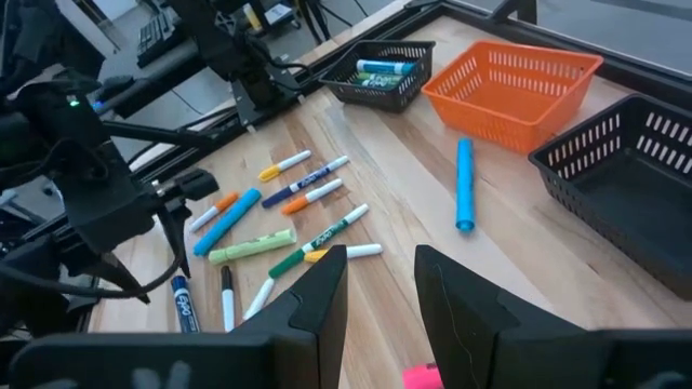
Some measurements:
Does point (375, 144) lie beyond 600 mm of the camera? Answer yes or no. no
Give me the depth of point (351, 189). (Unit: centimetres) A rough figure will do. The camera is separated from point (351, 189) by 45 cm.
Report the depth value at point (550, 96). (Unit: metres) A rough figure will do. Point (550, 96) is at a depth of 0.40 m.
